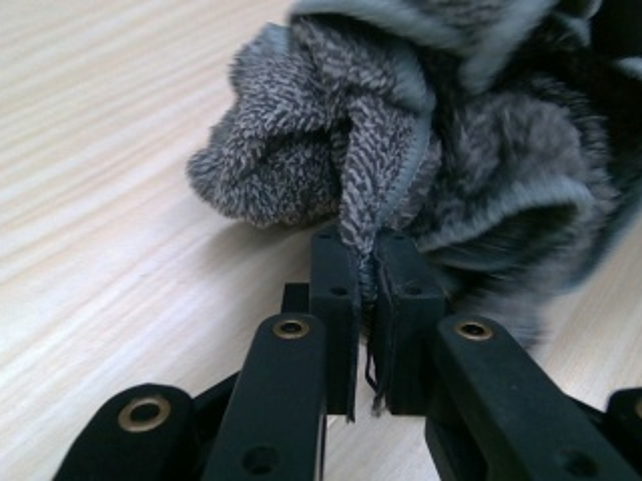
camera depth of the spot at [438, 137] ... 10.2 centimetres
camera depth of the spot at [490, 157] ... 10.9 centimetres
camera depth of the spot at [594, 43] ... 9.5 centimetres
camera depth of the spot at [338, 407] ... 7.8 centimetres
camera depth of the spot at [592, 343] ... 15.7 centimetres
